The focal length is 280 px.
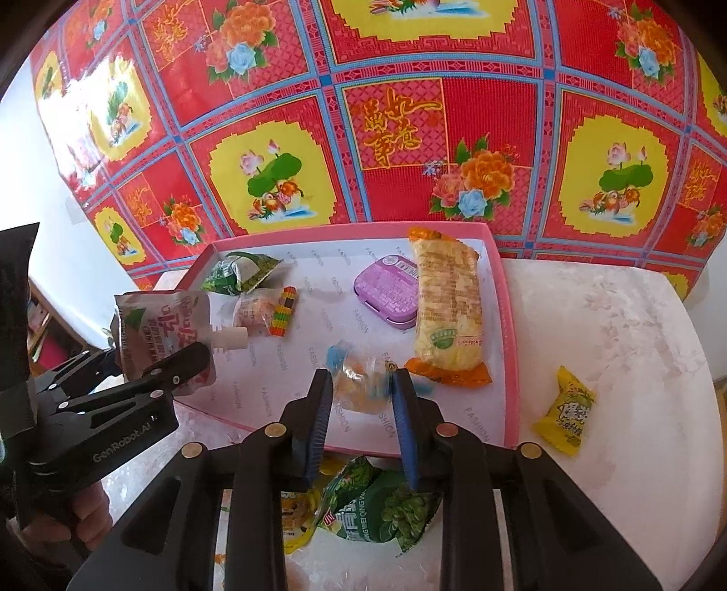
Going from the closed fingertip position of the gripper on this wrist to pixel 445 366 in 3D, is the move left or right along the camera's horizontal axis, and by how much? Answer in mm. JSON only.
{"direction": "right", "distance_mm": 43}

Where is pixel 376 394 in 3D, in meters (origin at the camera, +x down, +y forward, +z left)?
(0.038, 0.113, -0.005)

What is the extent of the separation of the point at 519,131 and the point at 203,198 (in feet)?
0.919

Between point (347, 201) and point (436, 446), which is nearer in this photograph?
point (436, 446)

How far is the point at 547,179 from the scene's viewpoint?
0.527 feet

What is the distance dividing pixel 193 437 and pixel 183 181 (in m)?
0.232

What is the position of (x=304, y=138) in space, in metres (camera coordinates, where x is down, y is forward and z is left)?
(-0.123, 0.178, 0.045)

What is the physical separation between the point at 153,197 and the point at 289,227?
0.173m

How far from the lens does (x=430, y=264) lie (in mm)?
170

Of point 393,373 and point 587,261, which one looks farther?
point 587,261

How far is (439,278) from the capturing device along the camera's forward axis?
16.4cm

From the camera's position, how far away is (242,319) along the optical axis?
20.4cm

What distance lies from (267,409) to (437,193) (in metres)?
0.197

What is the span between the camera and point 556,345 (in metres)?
0.156

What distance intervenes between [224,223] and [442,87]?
235 millimetres

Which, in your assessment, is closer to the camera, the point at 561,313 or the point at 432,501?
the point at 432,501

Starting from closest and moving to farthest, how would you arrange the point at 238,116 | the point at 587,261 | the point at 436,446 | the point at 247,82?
1. the point at 436,446
2. the point at 247,82
3. the point at 238,116
4. the point at 587,261

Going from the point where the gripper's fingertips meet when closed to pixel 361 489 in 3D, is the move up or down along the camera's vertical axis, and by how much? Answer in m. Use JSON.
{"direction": "down", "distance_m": 0.046}

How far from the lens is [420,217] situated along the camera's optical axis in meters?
0.217

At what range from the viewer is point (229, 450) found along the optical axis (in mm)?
68

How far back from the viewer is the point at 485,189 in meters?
0.184

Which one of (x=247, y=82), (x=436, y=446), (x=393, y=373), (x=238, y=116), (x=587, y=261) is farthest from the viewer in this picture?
(x=587, y=261)

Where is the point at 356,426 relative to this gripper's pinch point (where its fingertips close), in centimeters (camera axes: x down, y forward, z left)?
(3.4, 2.3, 0.6)

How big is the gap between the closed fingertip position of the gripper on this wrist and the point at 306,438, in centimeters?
5.7

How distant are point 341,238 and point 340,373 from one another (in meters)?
0.155

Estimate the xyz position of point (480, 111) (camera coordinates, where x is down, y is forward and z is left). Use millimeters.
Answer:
(-127, 139, -76)

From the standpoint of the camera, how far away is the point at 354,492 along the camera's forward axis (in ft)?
0.339
